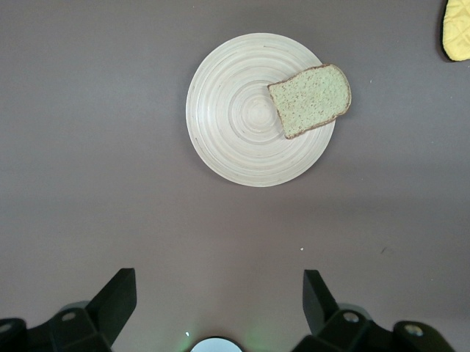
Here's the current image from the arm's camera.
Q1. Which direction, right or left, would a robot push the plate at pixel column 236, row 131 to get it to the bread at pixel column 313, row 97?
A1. right

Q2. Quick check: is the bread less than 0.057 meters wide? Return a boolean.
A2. false

